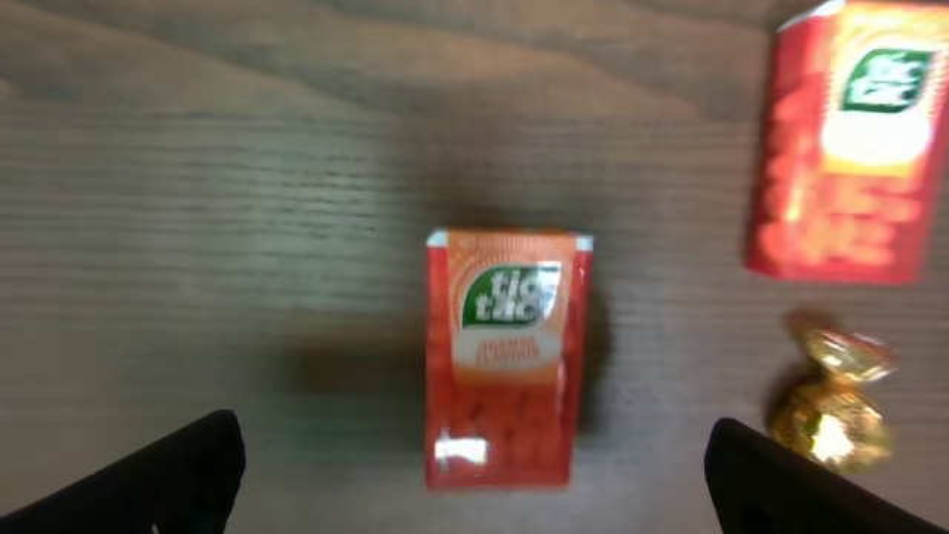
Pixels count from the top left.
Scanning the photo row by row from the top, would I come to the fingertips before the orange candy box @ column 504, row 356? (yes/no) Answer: no
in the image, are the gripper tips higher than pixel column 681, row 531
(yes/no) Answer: yes
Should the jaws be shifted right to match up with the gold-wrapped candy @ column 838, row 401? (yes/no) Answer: yes
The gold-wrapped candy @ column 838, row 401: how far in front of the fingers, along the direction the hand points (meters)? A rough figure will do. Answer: approx. 0.03 m
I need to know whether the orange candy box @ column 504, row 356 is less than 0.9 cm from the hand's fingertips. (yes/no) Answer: no
